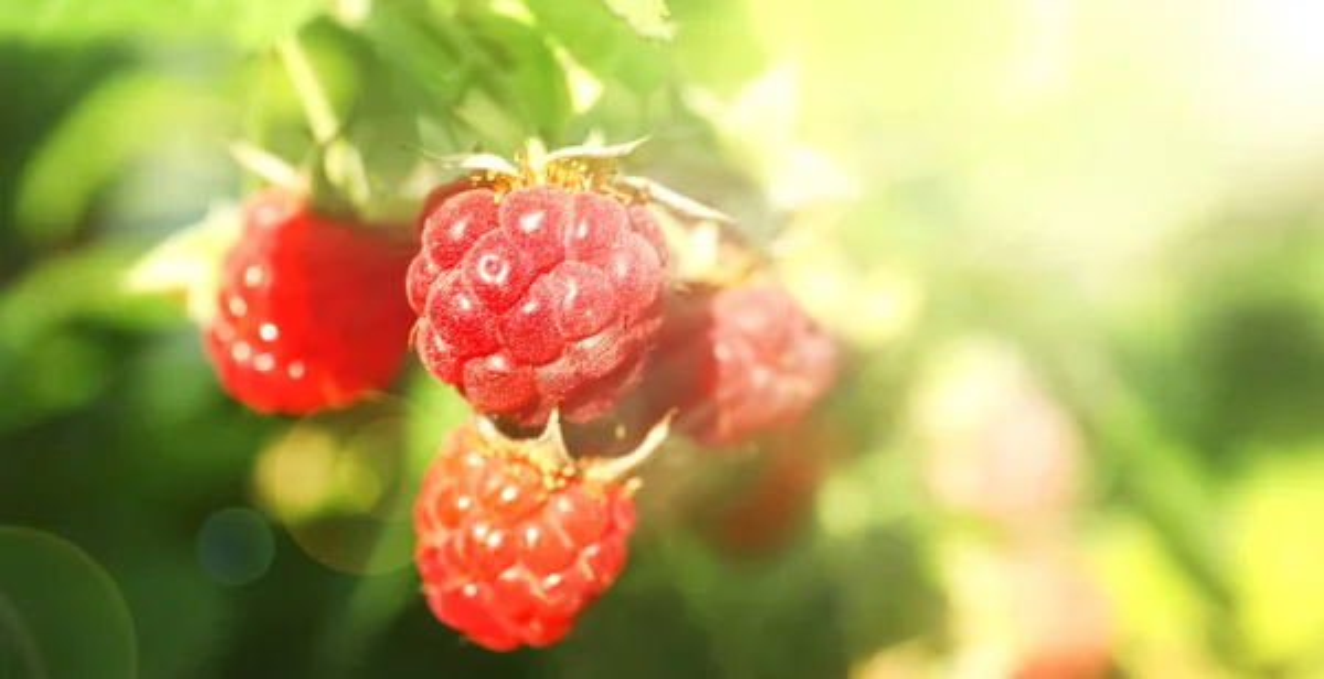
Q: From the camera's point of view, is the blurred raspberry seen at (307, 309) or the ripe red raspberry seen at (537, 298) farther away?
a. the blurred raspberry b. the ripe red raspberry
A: a. the blurred raspberry
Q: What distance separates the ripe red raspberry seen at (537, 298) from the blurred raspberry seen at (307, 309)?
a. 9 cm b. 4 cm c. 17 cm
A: b. 4 cm
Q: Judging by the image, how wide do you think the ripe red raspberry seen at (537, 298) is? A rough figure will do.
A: 2 cm.
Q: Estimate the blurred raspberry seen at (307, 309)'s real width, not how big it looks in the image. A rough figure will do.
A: 2 cm.
